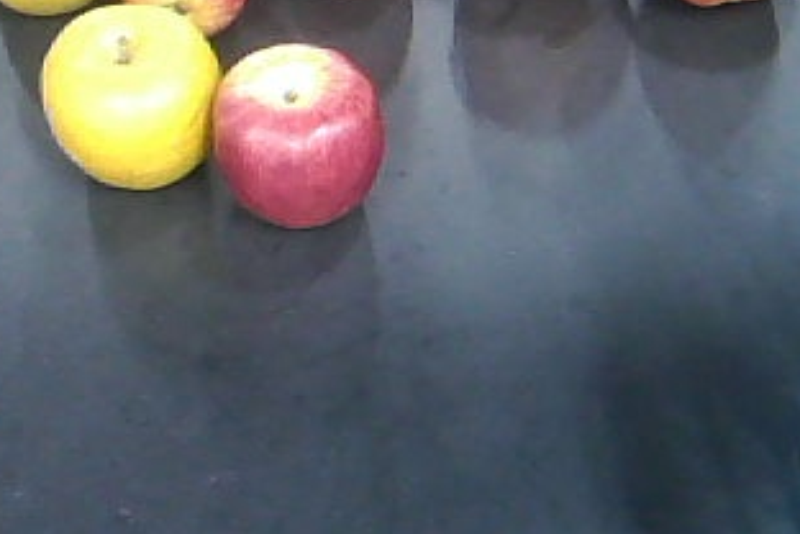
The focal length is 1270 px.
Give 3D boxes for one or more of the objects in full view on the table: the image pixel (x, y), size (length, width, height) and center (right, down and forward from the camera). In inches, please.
yellow apple: [129, 91], [3.0, 2.5, 2.5], [-4.7, -2.7, 23.3] in

